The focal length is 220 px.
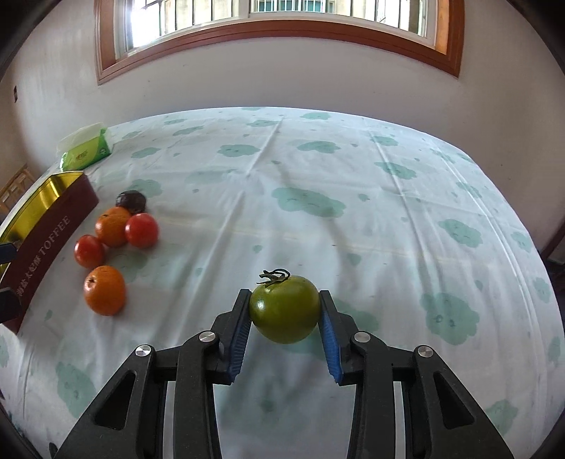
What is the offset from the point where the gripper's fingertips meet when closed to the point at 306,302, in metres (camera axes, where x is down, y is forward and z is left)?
(-0.007, -0.030, -0.010)

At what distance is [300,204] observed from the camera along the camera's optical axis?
0.685ft

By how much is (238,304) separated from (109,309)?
0.344 feet

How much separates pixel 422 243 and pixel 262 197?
16.5 cm

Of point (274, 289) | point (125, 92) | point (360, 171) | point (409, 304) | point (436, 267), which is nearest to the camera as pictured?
point (274, 289)

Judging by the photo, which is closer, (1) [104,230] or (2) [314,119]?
(1) [104,230]

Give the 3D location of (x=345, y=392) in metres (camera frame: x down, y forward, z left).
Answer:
(0.088, 0.099, -0.036)

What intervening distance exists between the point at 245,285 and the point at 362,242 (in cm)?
10.2

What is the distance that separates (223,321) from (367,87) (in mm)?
764

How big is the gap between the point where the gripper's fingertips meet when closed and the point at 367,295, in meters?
0.06

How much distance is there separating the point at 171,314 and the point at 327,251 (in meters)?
0.13

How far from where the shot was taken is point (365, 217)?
19.9cm

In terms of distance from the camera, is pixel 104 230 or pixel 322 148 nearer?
pixel 104 230

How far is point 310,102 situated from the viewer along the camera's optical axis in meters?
0.63

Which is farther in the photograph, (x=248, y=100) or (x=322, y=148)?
(x=248, y=100)

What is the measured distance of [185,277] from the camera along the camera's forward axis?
0.493 ft

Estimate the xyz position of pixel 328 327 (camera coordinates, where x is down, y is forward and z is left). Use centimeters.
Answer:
(3.8, 8.8, -2.0)

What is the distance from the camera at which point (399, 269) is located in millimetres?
158

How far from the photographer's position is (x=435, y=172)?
0.28 m

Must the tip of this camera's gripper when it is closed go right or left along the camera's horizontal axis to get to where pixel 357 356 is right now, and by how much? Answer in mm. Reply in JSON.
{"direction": "right", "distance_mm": 27}

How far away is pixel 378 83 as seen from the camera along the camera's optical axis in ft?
1.73

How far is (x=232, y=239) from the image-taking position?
0.18 m

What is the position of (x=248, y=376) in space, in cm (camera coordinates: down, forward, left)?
(7.9, 10.6, 2.0)

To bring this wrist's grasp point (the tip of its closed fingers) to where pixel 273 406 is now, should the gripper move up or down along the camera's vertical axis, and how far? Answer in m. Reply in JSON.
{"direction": "down", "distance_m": 0.056}

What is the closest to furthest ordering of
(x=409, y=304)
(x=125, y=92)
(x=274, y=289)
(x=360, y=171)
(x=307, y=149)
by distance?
(x=274, y=289), (x=409, y=304), (x=360, y=171), (x=307, y=149), (x=125, y=92)

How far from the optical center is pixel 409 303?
13.7 centimetres

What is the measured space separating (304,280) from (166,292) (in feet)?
0.34
